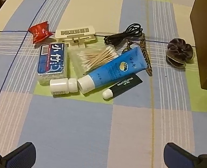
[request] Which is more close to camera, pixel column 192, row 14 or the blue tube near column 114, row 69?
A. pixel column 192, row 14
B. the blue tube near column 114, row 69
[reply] B
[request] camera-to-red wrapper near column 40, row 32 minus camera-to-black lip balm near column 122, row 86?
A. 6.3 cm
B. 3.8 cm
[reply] A
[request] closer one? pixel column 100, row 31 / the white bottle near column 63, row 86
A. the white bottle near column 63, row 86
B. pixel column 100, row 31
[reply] A
